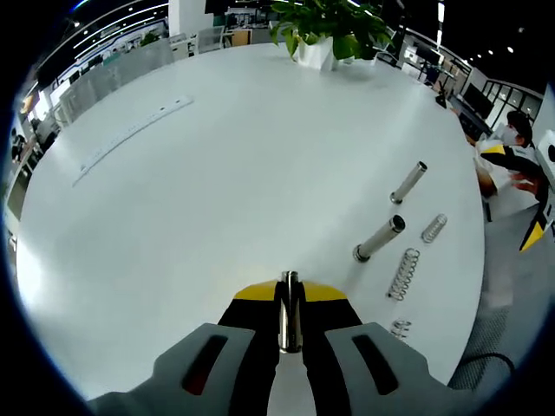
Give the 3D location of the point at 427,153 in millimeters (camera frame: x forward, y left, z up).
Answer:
(263, -272, 93)

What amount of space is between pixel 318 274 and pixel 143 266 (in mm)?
151

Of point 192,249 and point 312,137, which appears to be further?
point 312,137

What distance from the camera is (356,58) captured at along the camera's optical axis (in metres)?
0.445

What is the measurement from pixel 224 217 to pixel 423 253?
206 millimetres

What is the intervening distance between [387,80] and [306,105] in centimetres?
63.3

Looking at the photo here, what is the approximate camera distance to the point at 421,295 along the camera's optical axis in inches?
4.88

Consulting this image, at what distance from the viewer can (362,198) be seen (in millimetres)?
182

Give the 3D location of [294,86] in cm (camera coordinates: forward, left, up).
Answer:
(34.3, -2.1, 25.4)

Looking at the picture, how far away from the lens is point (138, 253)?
124 millimetres

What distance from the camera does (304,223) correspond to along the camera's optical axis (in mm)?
160

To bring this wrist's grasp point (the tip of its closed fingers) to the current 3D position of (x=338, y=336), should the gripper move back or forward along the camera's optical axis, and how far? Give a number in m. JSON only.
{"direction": "back", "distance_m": 0.064}

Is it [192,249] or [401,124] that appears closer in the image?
[192,249]

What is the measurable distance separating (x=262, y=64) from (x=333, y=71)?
0.231m

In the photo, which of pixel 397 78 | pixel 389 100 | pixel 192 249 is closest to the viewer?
pixel 192 249

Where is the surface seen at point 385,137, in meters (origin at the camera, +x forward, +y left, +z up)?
(0.263, -0.169, 0.110)

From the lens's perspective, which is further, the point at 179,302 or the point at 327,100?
the point at 327,100

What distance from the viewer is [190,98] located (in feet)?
0.942

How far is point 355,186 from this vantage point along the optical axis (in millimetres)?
190

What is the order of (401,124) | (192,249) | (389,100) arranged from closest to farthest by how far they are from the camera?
(192,249), (401,124), (389,100)

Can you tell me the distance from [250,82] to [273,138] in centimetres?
22.5

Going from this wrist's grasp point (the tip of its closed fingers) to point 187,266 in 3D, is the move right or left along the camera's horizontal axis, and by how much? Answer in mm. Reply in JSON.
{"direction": "left", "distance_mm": 82}

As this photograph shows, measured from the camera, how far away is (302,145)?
0.220m

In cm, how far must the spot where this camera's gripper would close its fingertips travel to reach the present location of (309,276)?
2.3

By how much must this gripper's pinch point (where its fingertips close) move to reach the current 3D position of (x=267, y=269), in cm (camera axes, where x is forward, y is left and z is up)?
(1.9, 1.7, 0.8)

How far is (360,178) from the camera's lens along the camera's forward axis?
199 millimetres

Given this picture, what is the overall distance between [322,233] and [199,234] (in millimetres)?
106
